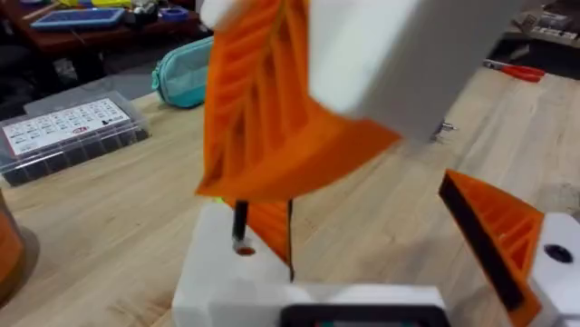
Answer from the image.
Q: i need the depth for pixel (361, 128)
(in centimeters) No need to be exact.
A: 8 centimetres
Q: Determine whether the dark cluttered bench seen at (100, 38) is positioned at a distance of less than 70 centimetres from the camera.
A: no
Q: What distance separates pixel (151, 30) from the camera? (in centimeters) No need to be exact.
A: 141 centimetres
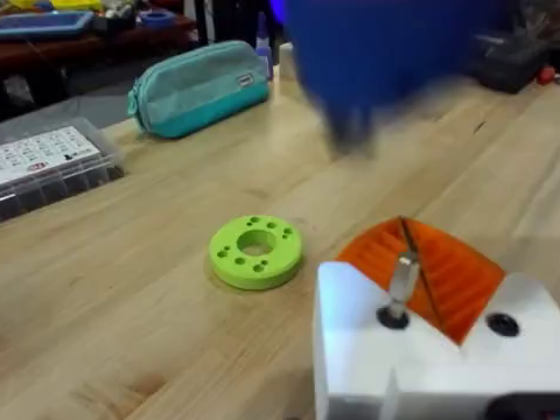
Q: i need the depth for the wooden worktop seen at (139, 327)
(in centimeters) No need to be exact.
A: 35 centimetres
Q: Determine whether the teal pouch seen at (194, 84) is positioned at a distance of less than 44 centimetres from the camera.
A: no
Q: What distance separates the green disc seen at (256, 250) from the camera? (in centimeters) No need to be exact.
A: 42 centimetres
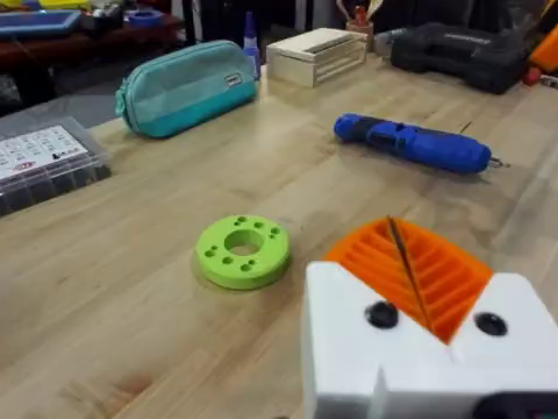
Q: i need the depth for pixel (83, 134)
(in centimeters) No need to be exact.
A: 55 centimetres
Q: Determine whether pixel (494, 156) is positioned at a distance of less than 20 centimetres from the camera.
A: no
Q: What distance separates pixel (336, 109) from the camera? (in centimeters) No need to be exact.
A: 70 centimetres
